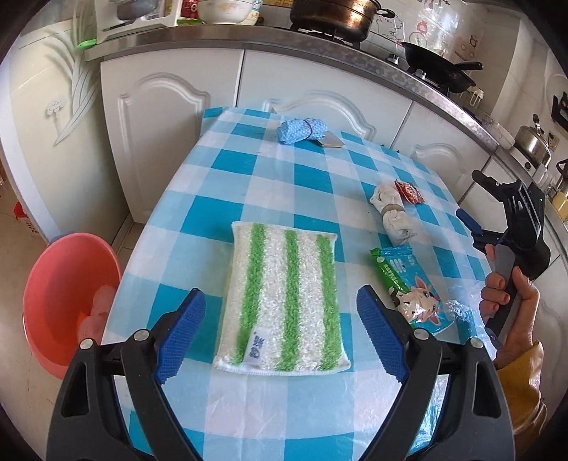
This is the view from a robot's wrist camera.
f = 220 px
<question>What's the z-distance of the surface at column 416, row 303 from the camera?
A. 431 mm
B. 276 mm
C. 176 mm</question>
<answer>C.</answer>
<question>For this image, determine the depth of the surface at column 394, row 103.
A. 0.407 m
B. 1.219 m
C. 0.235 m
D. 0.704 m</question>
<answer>A.</answer>
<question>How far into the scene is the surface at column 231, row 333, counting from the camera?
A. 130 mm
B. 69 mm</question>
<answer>A.</answer>
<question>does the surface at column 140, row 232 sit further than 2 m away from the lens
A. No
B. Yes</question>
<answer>A.</answer>
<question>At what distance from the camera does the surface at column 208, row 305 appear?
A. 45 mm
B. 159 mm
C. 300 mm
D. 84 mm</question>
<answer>B.</answer>
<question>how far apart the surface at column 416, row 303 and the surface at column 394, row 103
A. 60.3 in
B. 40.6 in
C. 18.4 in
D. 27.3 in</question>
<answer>C.</answer>
